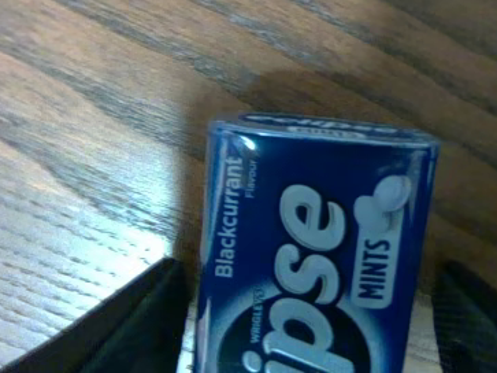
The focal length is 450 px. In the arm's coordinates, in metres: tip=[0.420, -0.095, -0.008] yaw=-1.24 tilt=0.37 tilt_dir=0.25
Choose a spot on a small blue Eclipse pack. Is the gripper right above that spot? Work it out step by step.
Small blue Eclipse pack: pixel (321, 181)
Spot straight below the gripper: (302, 284)
Gap right in the image ≈ 0.002 m
Gap up in the image ≈ 0.028 m
Image right, in the arm's axes = (cos(yaw), sin(yaw)) = (cos(-1.24), sin(-1.24)) = (0.325, -0.946)
Image up, in the arm's axes = (-sin(yaw), cos(yaw)) = (0.946, 0.325)
Move = gap right × image right + gap up × image up = 0.002 × (0.325, -0.946) + 0.028 × (0.946, 0.325) = (0.027, 0.007) m
Target = tip + move = (0.420, -0.095) + (0.027, 0.007) = (0.447, -0.088) m
Length of the move = √(0.027² + 0.007²) = 0.028 m
Lined up (within 0.02 m)? 0.028 ≥ 0.02, so no
